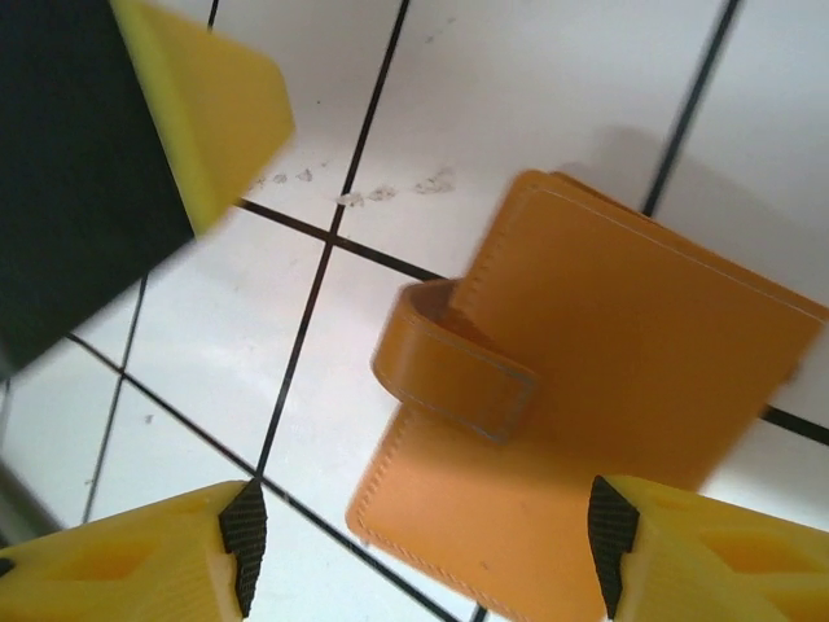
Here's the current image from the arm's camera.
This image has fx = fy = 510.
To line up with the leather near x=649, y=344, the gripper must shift right.
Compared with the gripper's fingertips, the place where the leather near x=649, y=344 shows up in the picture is higher.
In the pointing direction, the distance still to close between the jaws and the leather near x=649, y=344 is 3.2 cm.
